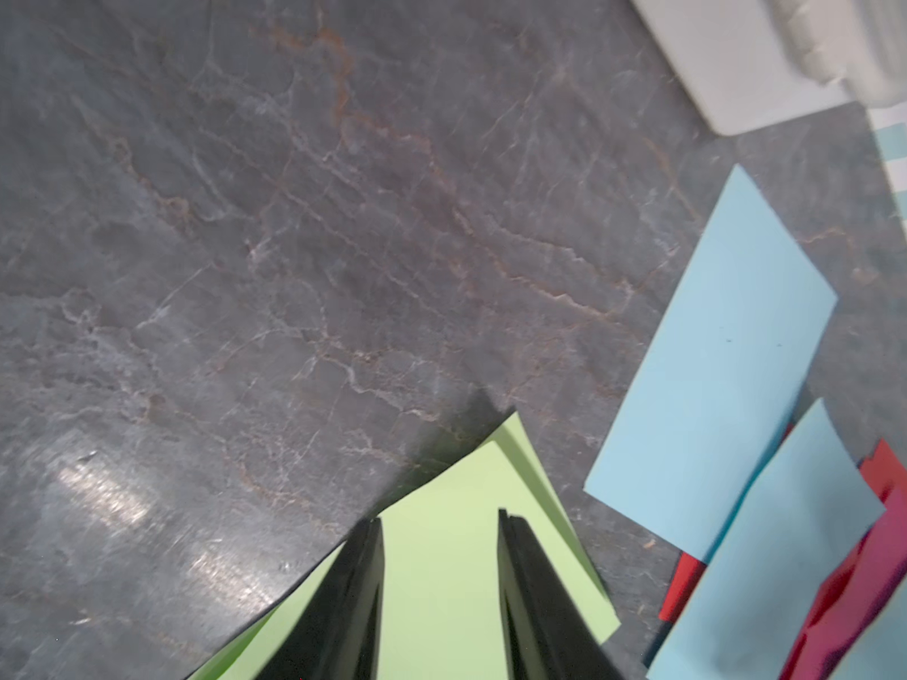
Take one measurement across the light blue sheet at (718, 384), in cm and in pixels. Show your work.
Physical size ≈ 20.8 cm
Endpoints: (649, 530), (789, 234)
Apparent size = √((789 - 649)² + (530 - 234)²) = 327 px
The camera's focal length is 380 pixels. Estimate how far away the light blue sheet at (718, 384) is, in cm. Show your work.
Distance from the camera = focal length × physical size / apparent size = 380 × 20.8 / 327 = 24.2 cm
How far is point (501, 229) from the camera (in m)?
0.180
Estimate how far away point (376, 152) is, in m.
0.157
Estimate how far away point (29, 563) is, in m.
0.127
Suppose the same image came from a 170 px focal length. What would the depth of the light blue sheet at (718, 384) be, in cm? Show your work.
Distance from the camera = focal length × physical size / apparent size = 170 × 20.8 / 327 = 10.8 cm
